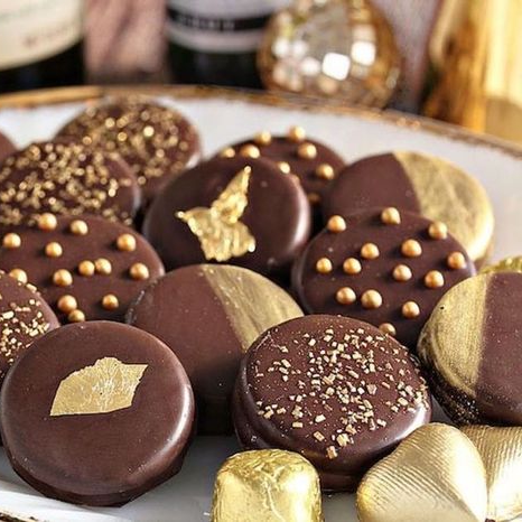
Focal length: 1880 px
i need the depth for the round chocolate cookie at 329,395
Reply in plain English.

Depth: 0.475 m.

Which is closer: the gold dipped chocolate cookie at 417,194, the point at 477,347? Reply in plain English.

The point at 477,347 is closer to the camera.

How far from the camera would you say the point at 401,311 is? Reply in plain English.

Looks like 0.519 m.

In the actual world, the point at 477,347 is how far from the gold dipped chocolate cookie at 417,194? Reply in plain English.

approx 0.088 m

